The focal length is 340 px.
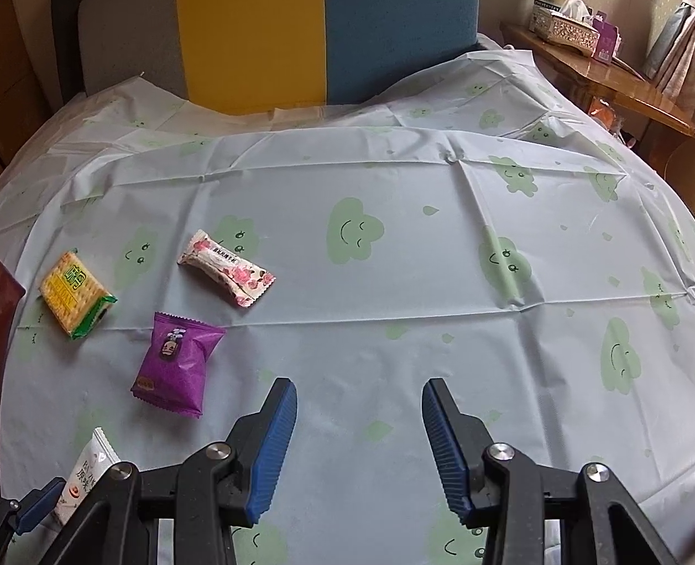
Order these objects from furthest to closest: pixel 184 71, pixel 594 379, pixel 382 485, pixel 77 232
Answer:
pixel 184 71
pixel 77 232
pixel 594 379
pixel 382 485

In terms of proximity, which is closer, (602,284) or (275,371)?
(275,371)

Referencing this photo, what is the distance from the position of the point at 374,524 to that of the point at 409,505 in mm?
22

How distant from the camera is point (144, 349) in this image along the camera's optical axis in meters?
0.209

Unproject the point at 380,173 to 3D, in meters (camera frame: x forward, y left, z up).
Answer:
(0.307, -0.031, 0.102)

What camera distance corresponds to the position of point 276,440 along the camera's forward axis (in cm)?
8.6

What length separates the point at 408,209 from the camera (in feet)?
0.920

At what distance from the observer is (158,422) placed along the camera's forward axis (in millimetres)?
180

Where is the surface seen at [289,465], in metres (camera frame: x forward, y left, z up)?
(0.169, 0.033, -0.102)

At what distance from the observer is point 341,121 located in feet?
2.014

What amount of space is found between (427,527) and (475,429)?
112 mm

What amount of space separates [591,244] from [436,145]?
189 mm

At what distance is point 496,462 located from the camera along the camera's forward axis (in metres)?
0.068

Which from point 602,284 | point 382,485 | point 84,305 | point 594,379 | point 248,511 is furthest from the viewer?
point 602,284

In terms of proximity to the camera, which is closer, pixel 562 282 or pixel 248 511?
pixel 248 511

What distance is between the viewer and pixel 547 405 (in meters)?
0.182

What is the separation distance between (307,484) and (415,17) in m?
0.883

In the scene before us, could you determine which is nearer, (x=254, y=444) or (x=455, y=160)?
(x=254, y=444)

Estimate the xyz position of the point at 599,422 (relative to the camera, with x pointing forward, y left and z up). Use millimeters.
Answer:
(170, -171, -94)

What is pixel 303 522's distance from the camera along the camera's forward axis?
0.149m

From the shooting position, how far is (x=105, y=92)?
604mm

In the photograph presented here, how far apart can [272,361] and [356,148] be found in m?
0.232

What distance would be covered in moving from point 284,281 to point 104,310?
0.157 meters
